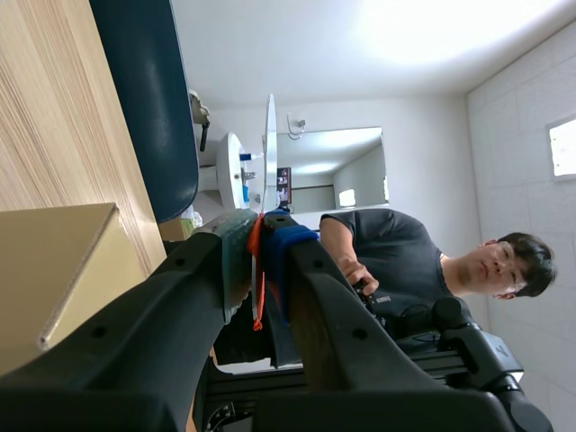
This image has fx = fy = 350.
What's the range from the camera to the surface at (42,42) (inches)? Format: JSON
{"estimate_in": 12.4}
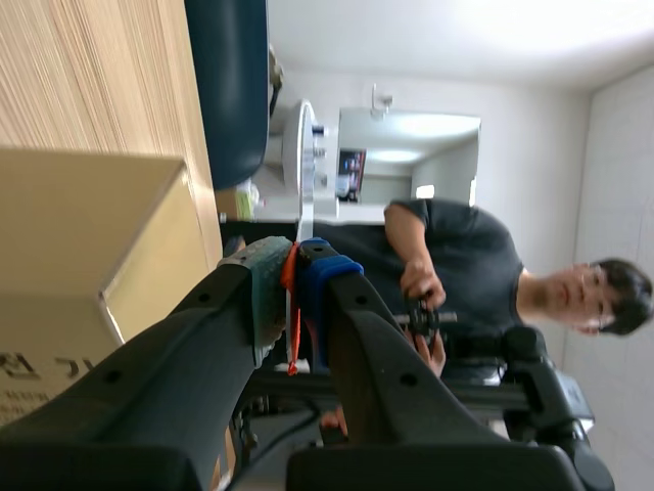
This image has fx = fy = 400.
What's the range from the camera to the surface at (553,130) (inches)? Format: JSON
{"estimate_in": 95.1}
